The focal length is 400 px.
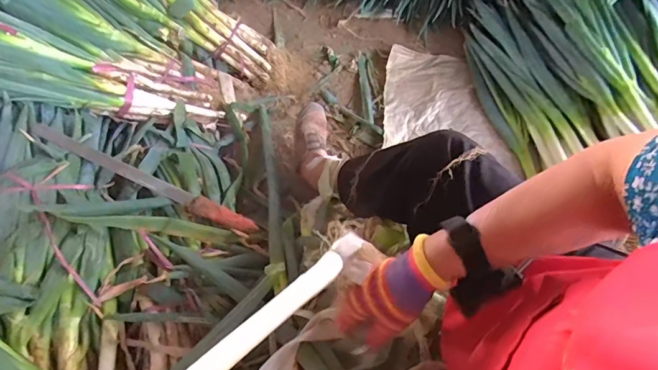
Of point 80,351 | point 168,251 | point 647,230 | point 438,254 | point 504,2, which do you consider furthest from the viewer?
point 504,2

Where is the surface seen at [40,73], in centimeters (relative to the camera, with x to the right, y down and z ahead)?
(-59.1, -22.9, 82.9)

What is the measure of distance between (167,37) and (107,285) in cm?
74.4

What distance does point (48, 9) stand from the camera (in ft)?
3.192

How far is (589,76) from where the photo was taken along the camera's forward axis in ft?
3.170

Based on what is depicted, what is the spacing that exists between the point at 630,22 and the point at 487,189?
784mm

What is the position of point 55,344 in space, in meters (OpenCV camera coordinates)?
(-0.436, 0.254, 0.644)

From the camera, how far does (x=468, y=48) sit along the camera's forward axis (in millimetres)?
1226

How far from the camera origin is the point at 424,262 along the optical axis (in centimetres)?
39.6

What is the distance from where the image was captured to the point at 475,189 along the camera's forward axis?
550mm

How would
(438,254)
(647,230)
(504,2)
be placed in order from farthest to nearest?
1. (504,2)
2. (438,254)
3. (647,230)

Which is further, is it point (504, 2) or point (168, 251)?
point (504, 2)

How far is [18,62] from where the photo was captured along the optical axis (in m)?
0.804

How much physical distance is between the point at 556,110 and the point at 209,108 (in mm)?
878

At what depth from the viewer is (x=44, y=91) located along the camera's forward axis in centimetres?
84.3

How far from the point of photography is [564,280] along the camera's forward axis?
0.377 m

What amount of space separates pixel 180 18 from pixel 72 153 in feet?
1.739

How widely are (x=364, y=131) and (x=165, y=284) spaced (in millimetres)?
599

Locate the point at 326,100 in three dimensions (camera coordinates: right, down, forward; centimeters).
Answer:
(-0.6, -25.0, 119.2)

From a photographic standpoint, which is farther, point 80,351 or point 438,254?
point 80,351

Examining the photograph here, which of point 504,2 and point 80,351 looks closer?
point 80,351

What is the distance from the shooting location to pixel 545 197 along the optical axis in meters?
0.355

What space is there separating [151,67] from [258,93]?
297 mm
